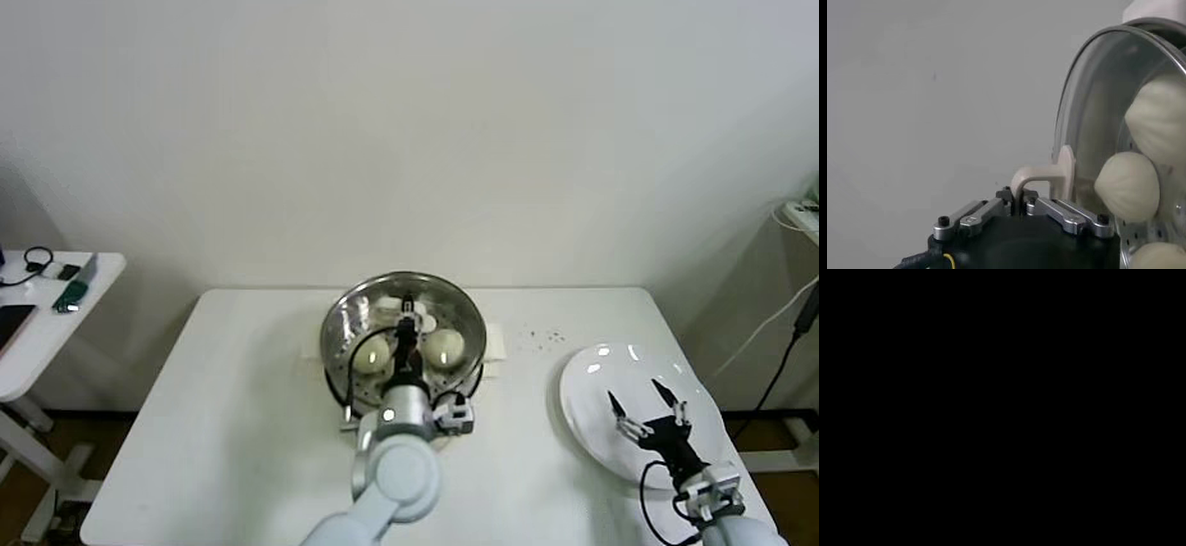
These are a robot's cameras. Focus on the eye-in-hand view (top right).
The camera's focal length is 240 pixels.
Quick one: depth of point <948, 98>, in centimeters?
Around 50.9 cm.
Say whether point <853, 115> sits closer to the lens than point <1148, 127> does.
No.
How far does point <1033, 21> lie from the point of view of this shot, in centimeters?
Around 49.6 cm.
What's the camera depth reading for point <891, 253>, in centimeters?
Around 54.2 cm.
